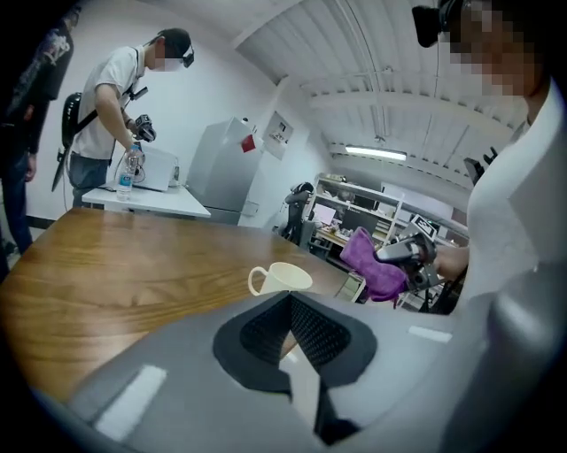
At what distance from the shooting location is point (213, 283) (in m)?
0.263

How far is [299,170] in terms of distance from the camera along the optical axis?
261.2cm

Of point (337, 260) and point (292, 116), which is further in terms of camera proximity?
point (337, 260)

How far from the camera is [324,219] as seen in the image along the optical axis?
2.910m

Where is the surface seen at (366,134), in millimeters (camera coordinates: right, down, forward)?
(1723, -2006, 2324)

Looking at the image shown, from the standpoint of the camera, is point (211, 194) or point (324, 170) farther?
point (324, 170)

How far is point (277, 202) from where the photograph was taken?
2.455 m

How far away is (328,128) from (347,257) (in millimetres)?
3555

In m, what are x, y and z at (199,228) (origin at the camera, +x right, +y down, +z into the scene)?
(-0.364, 0.011, 0.503)

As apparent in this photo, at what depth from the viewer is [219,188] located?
3.914 feet

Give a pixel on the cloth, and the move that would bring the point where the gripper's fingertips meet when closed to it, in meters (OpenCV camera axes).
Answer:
(375, 263), offset (0.141, 0.010, 0.089)

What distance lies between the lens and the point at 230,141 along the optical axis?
1.070m

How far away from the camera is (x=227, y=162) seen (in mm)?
1142

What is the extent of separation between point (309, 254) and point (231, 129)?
4.116ft

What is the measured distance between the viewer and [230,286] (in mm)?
279

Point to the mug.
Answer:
(278, 278)

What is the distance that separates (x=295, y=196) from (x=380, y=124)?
2.292m

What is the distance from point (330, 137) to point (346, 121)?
0.854 meters

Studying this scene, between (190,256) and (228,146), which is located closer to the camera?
(190,256)
